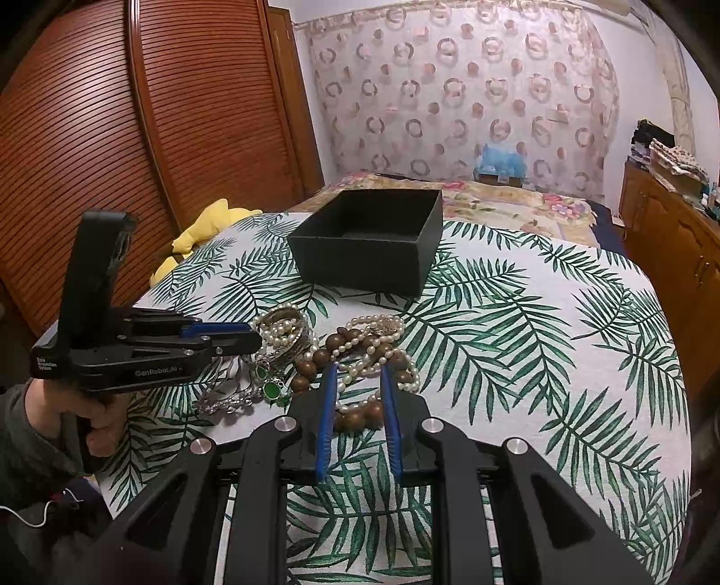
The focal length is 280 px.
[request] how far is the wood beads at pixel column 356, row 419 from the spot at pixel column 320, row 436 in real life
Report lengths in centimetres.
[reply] 8.5 centimetres
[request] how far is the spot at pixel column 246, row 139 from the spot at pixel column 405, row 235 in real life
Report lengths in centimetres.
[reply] 108.0 centimetres
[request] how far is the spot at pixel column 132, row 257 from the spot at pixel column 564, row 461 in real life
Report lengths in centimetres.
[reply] 112.8 centimetres
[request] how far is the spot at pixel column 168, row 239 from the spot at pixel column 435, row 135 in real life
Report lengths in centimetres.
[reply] 184.2 centimetres
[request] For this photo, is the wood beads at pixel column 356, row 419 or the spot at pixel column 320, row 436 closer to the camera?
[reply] the spot at pixel column 320, row 436
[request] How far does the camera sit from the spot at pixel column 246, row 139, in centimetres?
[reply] 100.2 centimetres
